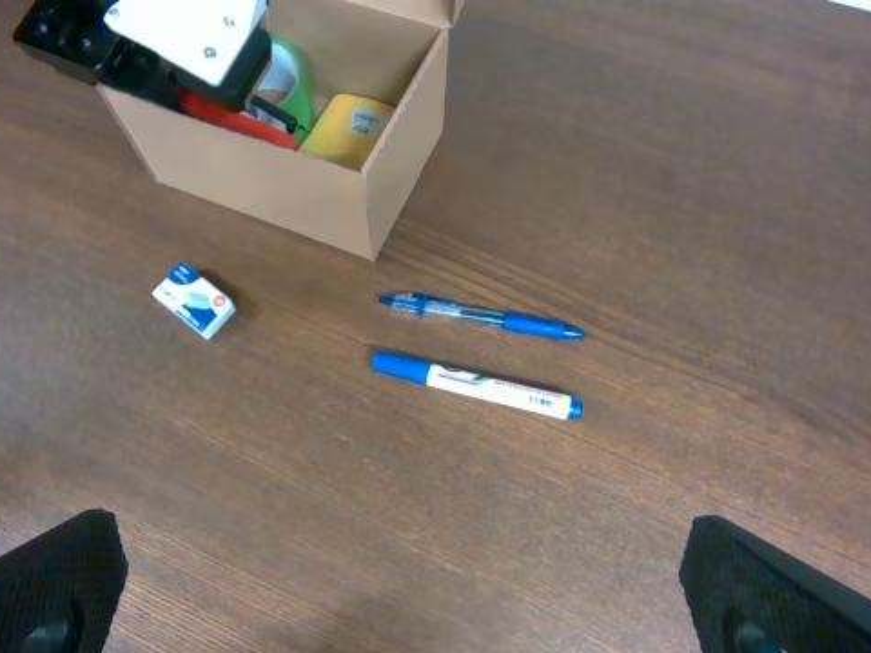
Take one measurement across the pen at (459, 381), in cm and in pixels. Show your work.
Physical span ≈ 13.8 cm
Opposite edges: (373, 361), (581, 411)
Span in the image = sqrt((581 - 373)^2 + (411 - 361)^2) = 214 px
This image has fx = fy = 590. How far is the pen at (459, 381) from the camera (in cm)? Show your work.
Distance from the camera = focal length * physical span / span in the image = 590 * 13.8 / 214 = 38.0 cm
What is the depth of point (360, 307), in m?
0.42
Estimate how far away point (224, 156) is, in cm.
38.7
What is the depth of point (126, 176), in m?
0.47
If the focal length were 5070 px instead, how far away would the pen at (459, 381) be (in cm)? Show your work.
Distance from the camera = focal length * physical span / span in the image = 5070 * 13.8 / 214 = 326.9 cm
